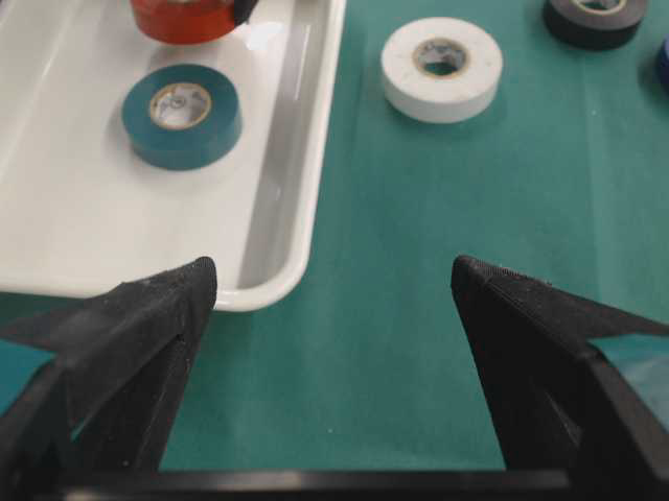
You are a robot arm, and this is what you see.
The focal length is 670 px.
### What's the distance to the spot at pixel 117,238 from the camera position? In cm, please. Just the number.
38

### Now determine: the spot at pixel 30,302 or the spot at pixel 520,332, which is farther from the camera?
spot at pixel 30,302

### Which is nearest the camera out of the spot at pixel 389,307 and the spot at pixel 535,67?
spot at pixel 389,307

